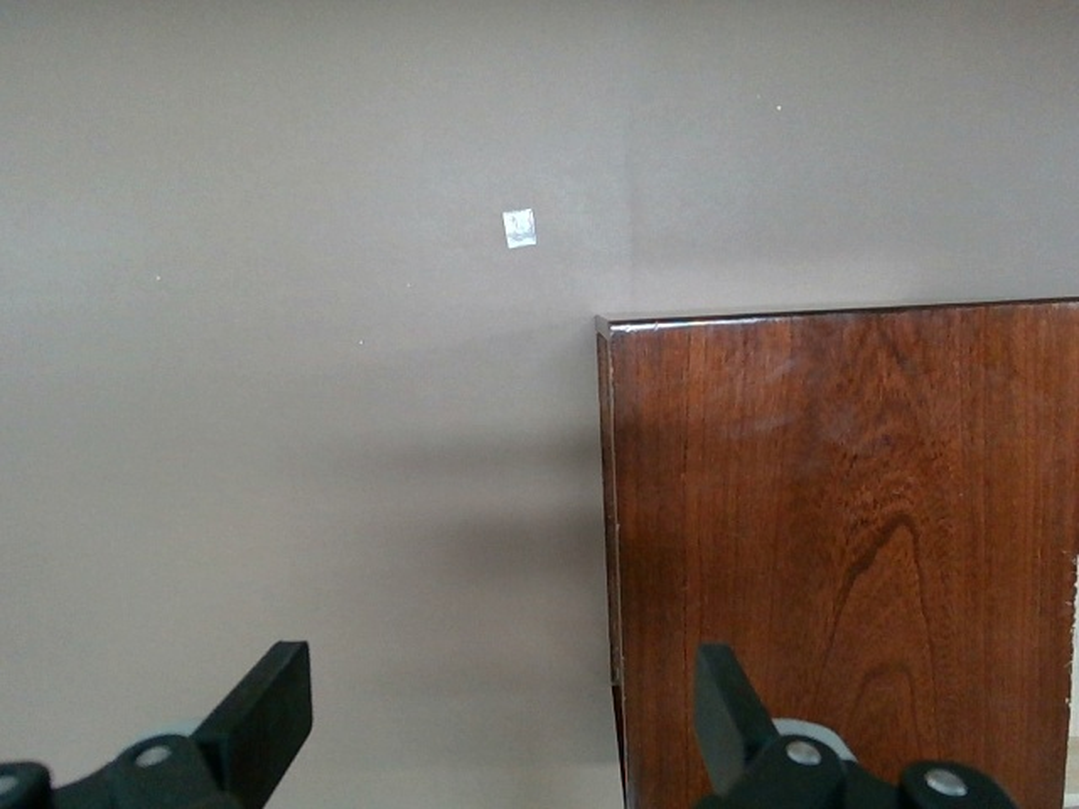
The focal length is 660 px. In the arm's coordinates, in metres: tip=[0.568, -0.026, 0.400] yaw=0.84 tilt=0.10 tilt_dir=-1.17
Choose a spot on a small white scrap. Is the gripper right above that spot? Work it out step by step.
Small white scrap: pixel (518, 223)
Going straight down, the gripper lands at: (553, 398)
Gap right in the picture ≈ -0.027 m
Gap up in the picture ≈ 0.147 m
Picture right, in the arm's axes = (cos(yaw), sin(yaw)) = (cos(0.84), sin(0.84)) = (0.667, 0.745)
Picture up, in the arm's axes = (-sin(yaw), cos(yaw)) = (-0.745, 0.667)
Move = gap right * picture right + gap up * picture up = -0.027 * (0.667, 0.745) + 0.147 * (-0.745, 0.667) = (-0.128, 0.078) m
Target = tip + move = (0.568, -0.026) + (-0.128, 0.078) = (0.440, 0.052) m
Distance to move = sqrt((-0.128)^2 + 0.078^2) = 0.150 m
Lined up (within 0.02 m)? 0.150 >= 0.02, so no
